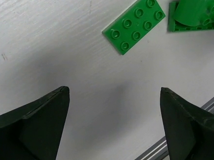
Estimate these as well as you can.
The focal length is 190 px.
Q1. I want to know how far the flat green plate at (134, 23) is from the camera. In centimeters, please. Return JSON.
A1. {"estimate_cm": 19.5}

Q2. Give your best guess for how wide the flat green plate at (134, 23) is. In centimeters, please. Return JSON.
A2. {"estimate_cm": 3.2}

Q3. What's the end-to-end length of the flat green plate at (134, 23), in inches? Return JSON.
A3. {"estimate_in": 2.5}

